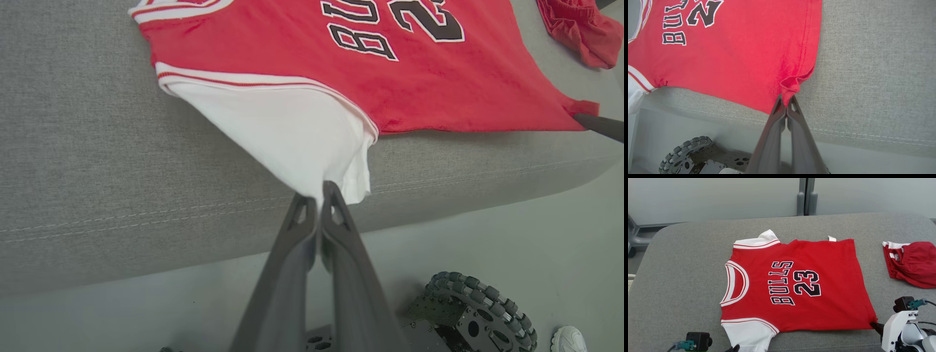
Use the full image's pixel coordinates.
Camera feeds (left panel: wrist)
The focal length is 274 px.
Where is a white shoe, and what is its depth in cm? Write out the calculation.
Pixel: (570, 341)
Opposite edges: (551, 339), (584, 342)
Size in the image = √((584 − 551)² + (342 − 339)²) = 33 px
Physical size ≈ 8.3 cm
Distance = focal length × physical size / size in the image = 274 × 8.3 / 33 = 68.9 cm
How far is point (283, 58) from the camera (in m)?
0.215
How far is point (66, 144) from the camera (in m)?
0.169
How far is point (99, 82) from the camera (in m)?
0.178
